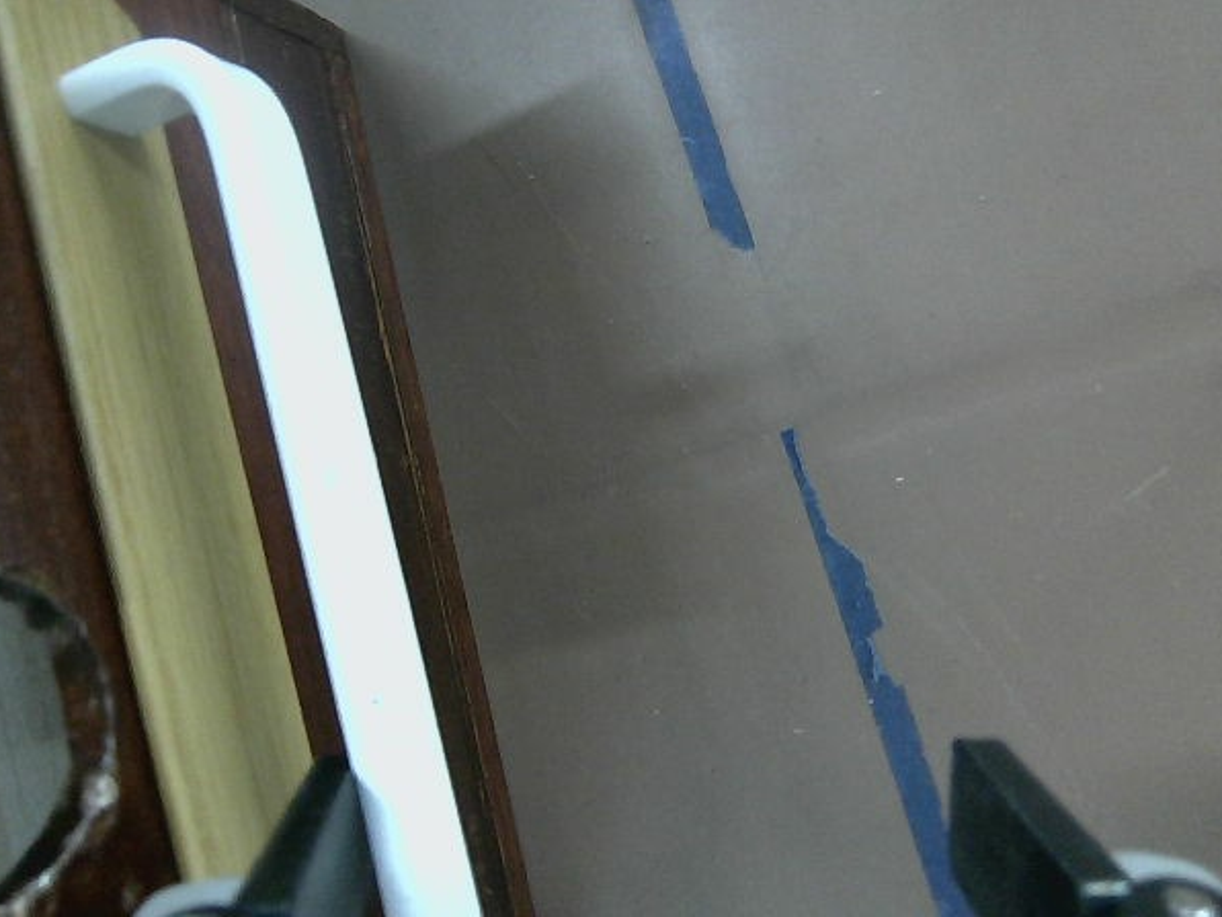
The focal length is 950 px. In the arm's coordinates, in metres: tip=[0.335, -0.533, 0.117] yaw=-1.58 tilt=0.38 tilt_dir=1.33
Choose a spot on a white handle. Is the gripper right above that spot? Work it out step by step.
White handle: at (144, 85)
Spot straight below the gripper: (779, 624)
Gap right in the image ≈ -0.079 m
Gap up in the image ≈ 0.117 m
Image right, in the arm's axes = (cos(yaw), sin(yaw)) = (cos(-1.58), sin(-1.58)) = (-0.009, -1.000)
Image up, in the arm's axes = (-sin(yaw), cos(yaw)) = (1.000, -0.009)
Move = gap right × image right + gap up × image up = -0.079 × (-0.009, -1.000) + 0.117 × (1.000, -0.009) = (0.118, 0.078) m
New position = tip + move = (0.335, -0.533) + (0.118, 0.078) = (0.453, -0.455) m
Length of the move = √(0.118² + 0.078²) = 0.141 m
Lined up (within 0.02 m)? 0.141 ≥ 0.02, so no
